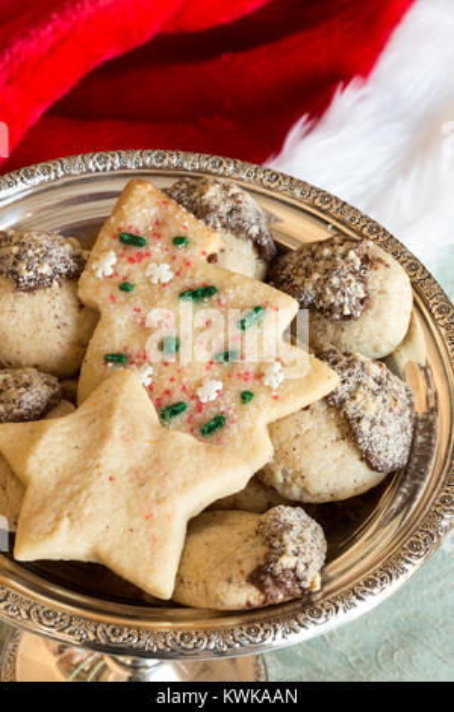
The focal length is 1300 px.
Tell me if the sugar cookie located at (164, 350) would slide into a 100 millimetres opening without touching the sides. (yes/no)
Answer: yes
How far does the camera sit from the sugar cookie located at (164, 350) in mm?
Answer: approx. 352 millimetres
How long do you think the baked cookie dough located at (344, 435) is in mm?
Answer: approx. 45 millimetres
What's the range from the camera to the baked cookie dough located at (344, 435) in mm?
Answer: approx. 354 millimetres
